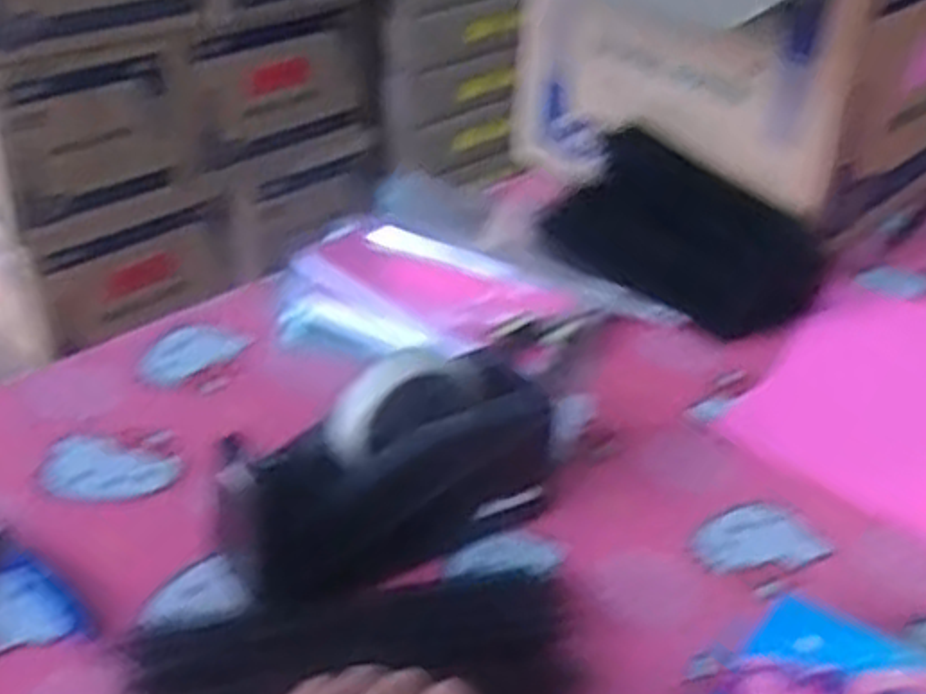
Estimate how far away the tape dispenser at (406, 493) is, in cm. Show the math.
Endpoints: (219, 544), (549, 397)
Physical size ≈ 21.1 cm
Apparent size = √((549 − 219)² + (544 − 397)²) = 361 px
Focal length ≈ 1160 px
Depth = focal length × physical size / apparent size = 1160 × 21.1 / 361 = 67.8 cm
